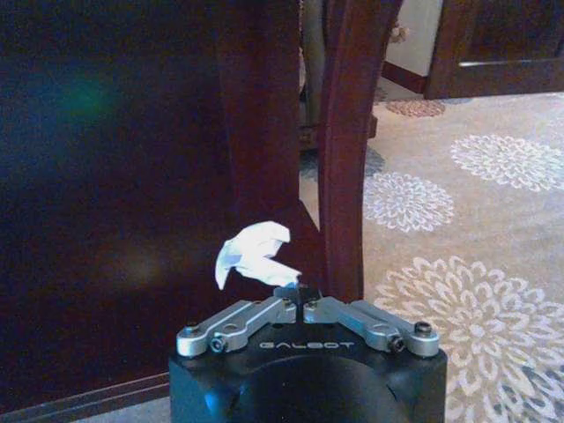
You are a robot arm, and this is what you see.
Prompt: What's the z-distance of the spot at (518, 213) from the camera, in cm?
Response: Maybe 103.1 centimetres.

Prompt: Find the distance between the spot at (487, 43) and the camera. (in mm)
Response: 1689 millimetres, roughly.

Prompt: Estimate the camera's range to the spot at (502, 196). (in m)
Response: Roughly 1.106 metres from the viewpoint.

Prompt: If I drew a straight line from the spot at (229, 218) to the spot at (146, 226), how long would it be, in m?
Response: That's roughly 0.206 metres.

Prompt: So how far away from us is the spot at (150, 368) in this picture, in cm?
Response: About 61.5 centimetres from the camera.

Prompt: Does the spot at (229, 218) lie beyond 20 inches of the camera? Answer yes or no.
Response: yes

